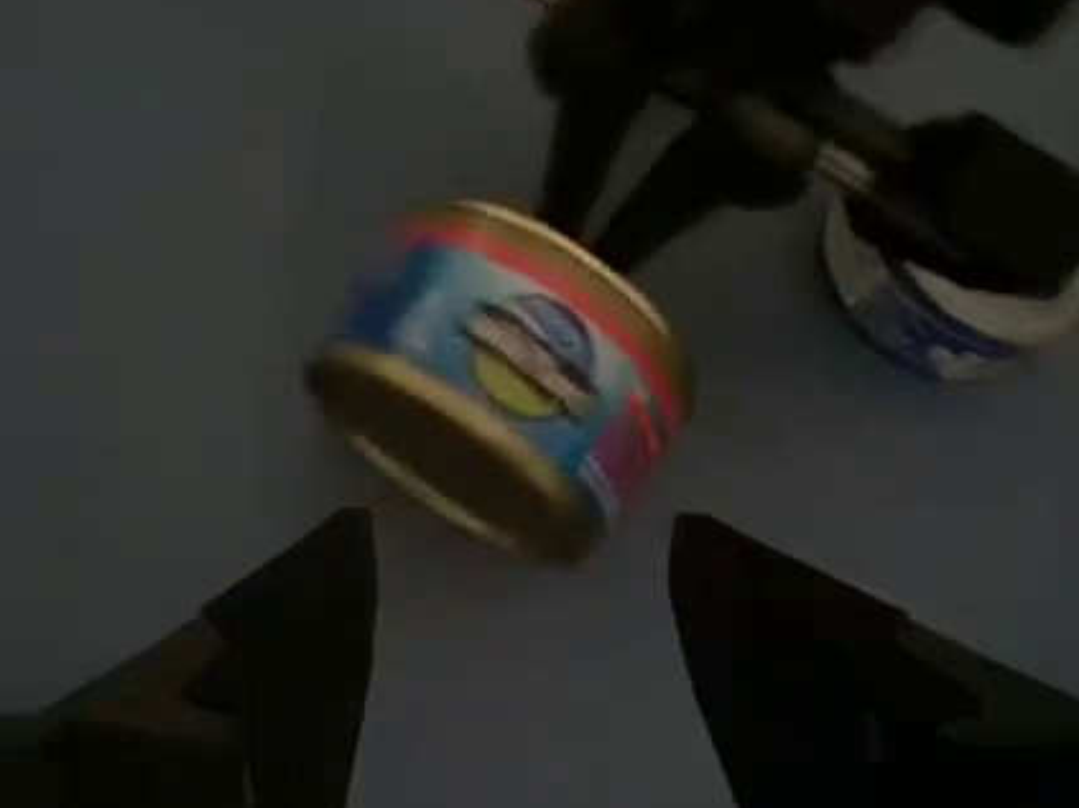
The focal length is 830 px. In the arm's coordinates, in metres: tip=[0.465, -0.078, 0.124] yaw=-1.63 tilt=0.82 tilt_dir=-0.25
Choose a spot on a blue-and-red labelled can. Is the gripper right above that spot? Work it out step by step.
Blue-and-red labelled can: at (952, 330)
Going straight down, the gripper lands at: (403, 679)
Error right in the picture: about 0.161 m
Error up in the picture: about 0.101 m
Picture right, in the arm's axes = (cos(yaw), sin(yaw)) = (cos(-1.63), sin(-1.63)) = (-0.059, -0.998)
Picture up, in the arm's axes = (-sin(yaw), cos(yaw)) = (0.998, -0.059)
Move = error right * picture right + error up * picture up = 0.161 * (-0.059, -0.998) + 0.101 * (0.998, -0.059) = (0.091, -0.167) m
Target = tip + move = (0.465, -0.078) + (0.091, -0.167) = (0.556, -0.245) m
Distance to move = sqrt(0.091^2 + (-0.167)^2) = 0.190 m
Lined up (within 0.02 m)? 0.190 >= 0.02, so no
